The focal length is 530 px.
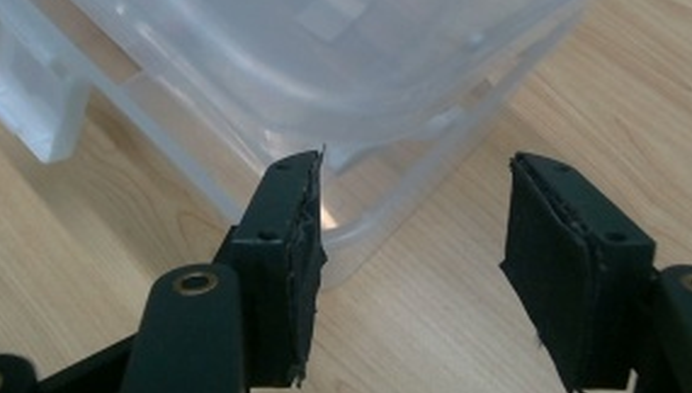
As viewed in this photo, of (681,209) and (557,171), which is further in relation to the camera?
(681,209)

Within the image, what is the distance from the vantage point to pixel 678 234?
0.950 ft

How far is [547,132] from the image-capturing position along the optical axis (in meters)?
0.310

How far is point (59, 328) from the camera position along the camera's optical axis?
0.845ft

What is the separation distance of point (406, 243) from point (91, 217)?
6.45 inches

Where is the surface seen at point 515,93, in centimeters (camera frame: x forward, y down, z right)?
(32.0, -6.4, 10.6)

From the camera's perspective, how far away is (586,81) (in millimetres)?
325

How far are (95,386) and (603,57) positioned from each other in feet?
1.156

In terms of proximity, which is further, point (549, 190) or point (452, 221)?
point (452, 221)

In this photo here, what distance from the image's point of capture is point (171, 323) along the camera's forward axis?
0.207 feet

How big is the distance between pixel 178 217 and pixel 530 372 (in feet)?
0.635

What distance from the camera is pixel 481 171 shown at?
299 mm

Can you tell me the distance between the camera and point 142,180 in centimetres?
28.7

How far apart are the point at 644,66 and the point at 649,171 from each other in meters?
0.077

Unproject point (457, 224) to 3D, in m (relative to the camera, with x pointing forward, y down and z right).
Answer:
(0.286, 0.015, 0.061)

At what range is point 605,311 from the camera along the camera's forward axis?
7.3 centimetres

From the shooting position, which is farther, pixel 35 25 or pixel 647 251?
pixel 35 25

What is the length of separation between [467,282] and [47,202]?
0.726 ft

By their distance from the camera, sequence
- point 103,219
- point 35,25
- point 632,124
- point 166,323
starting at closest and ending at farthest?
point 166,323 → point 35,25 → point 103,219 → point 632,124

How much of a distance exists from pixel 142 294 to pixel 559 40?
0.958 feet

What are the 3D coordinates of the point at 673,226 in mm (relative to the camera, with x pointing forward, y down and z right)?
(291, 17, 186)

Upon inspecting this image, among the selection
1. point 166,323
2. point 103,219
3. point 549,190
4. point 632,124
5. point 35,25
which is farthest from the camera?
point 632,124

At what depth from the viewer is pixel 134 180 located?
0.942 feet
